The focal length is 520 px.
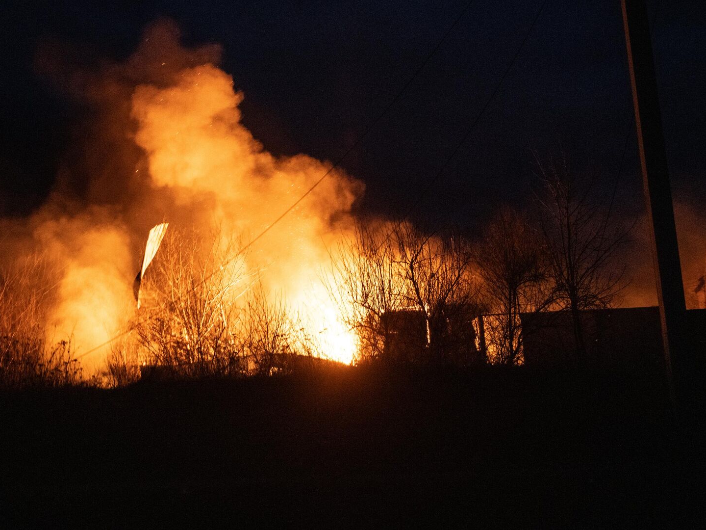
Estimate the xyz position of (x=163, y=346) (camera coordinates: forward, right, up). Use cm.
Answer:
(1100, -405, -175)

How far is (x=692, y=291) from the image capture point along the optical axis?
27455 mm

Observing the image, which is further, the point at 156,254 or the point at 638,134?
the point at 156,254

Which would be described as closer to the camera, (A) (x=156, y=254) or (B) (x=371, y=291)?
(B) (x=371, y=291)

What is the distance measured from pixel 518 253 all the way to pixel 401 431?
29.5ft

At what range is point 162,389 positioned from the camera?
8.89 m

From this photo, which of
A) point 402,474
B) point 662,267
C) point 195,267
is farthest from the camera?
point 195,267

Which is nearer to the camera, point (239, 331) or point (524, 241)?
point (239, 331)

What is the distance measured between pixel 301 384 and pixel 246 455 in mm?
2775

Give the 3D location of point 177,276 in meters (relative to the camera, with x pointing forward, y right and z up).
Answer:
(12.83, -4.39, -0.29)

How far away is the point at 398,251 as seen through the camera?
432 inches

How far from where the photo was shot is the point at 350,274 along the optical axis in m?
10.8

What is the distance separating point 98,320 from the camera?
17.6 m

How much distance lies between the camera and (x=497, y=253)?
14.5m

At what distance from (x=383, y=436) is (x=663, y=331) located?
149 inches

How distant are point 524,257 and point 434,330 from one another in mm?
4961

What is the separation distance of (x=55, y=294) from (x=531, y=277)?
49.1ft

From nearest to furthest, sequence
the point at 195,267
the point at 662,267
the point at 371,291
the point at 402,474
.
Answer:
1. the point at 402,474
2. the point at 662,267
3. the point at 371,291
4. the point at 195,267

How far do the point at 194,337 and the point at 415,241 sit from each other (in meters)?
5.19

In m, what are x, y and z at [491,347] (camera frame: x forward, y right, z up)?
(11.34, 3.00, -1.80)

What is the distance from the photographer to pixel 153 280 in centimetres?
1360

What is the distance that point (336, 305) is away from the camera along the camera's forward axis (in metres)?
11.0

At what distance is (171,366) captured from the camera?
34.3 ft
